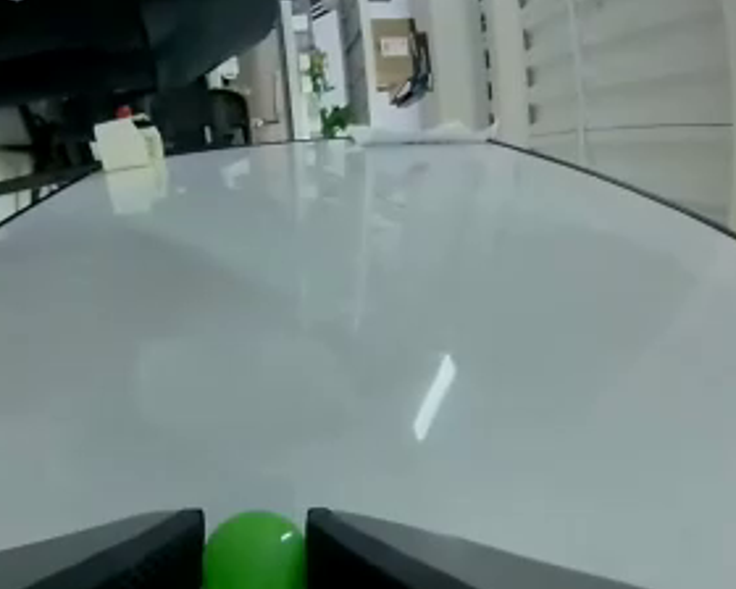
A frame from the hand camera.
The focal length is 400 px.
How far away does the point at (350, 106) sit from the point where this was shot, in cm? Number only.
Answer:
247.1
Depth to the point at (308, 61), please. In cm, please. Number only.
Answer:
222.6
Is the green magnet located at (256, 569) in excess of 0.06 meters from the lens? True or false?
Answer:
True.
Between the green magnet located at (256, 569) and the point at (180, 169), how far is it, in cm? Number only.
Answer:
76.3
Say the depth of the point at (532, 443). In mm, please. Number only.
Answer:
167
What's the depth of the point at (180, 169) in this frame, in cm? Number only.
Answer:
69.6
